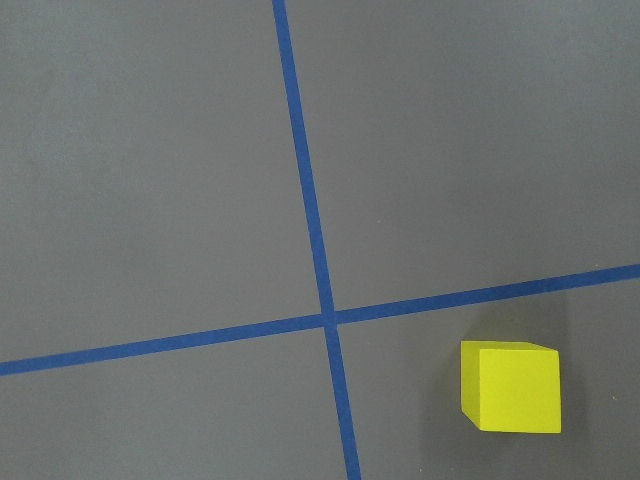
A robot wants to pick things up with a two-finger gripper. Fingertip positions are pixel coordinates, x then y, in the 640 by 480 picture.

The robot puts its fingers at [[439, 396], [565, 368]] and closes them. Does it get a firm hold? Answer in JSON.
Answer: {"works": true}

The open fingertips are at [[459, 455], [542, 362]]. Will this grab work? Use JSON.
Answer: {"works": false, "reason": "finger_hits_object"}

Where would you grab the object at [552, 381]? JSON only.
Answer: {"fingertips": [[461, 426], [544, 334]]}

